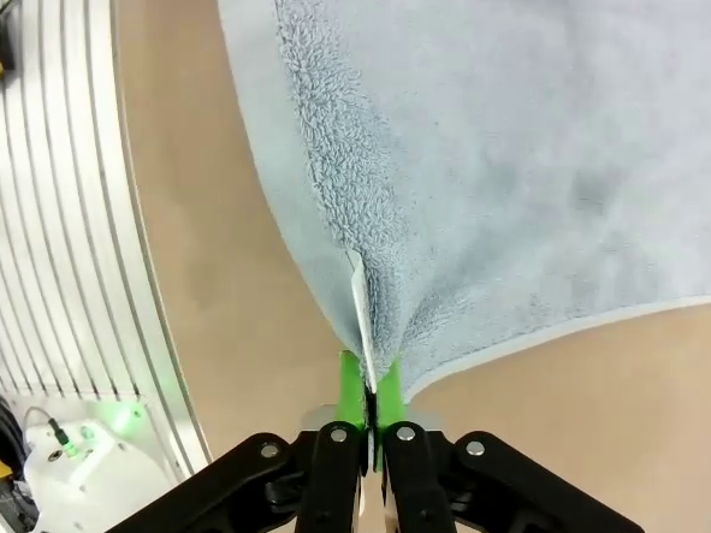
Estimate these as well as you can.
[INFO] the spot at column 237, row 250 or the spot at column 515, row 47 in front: the spot at column 515, row 47
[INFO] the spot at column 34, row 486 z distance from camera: 36.0 centimetres
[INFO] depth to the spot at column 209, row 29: 18.5 centimetres
